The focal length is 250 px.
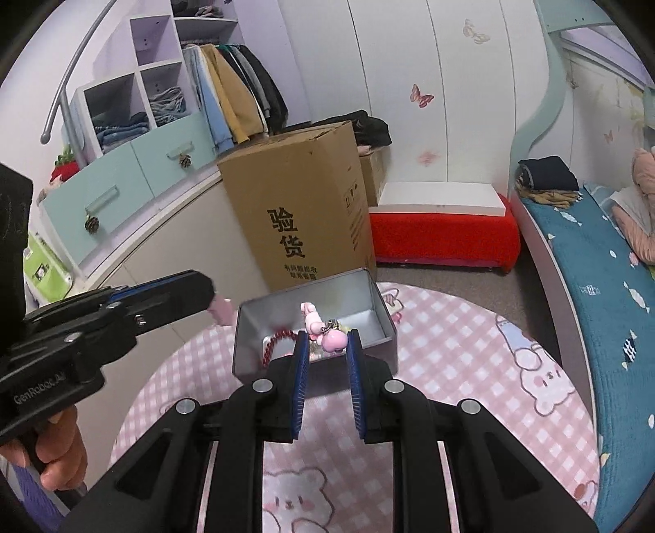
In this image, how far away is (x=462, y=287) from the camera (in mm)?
1171

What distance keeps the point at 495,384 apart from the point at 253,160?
2.803 ft

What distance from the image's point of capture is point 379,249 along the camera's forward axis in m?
1.29

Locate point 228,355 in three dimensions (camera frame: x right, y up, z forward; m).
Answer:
(-0.130, -0.104, 0.298)

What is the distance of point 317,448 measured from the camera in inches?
7.54

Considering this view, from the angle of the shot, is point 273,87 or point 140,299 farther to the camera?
point 273,87

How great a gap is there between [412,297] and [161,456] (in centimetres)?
30.0

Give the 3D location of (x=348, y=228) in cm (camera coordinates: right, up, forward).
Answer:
(6.9, 16.3, 88.3)

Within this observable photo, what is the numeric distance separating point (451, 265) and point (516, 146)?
77.7cm

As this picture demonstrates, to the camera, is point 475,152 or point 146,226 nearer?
point 146,226

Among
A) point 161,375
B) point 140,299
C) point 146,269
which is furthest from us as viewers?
point 146,269

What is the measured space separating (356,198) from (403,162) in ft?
1.89

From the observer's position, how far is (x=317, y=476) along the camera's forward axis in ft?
0.56

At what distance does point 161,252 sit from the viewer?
0.68m

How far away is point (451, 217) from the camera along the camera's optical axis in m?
1.05

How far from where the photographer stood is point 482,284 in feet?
3.77

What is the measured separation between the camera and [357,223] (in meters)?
0.98
